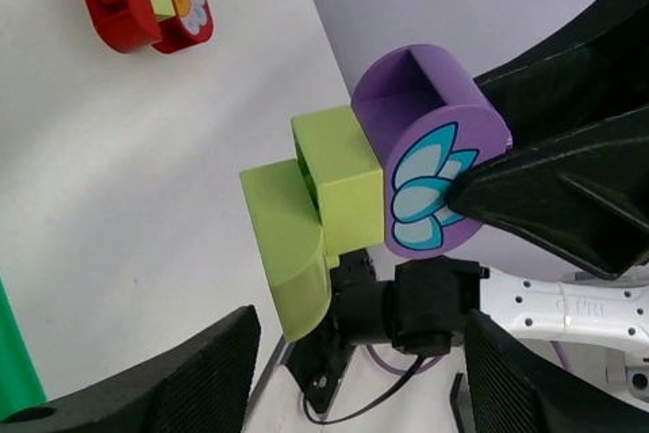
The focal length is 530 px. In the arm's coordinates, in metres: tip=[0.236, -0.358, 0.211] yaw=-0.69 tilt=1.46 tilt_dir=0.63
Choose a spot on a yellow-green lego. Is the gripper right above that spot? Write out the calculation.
Yellow-green lego: pixel (341, 167)
Going straight down, the gripper lands at: (12, 360)
Error right in the picture ~ -0.023 m (as if seen from straight overhead; perspective puts the point's pixel right of the landing spot)
Error up in the picture ~ 0.034 m
Picture right, in the arm's axes = (cos(yaw), sin(yaw)) = (cos(-0.69), sin(-0.69)) = (0.771, -0.637)
Picture up, in the arm's axes = (-sin(yaw), cos(yaw)) = (0.637, 0.771)
Move = error right * picture right + error up * picture up = -0.023 * (0.771, -0.637) + 0.034 * (0.637, 0.771) = (0.004, 0.041) m
Goal = tip + move = (0.236, -0.358) + (0.004, 0.041) = (0.240, -0.317) m
Distance to move = sqrt(0.004**2 + 0.041**2) = 0.041 m
Lined up (within 0.02 m)? 0.041 >= 0.02, so no
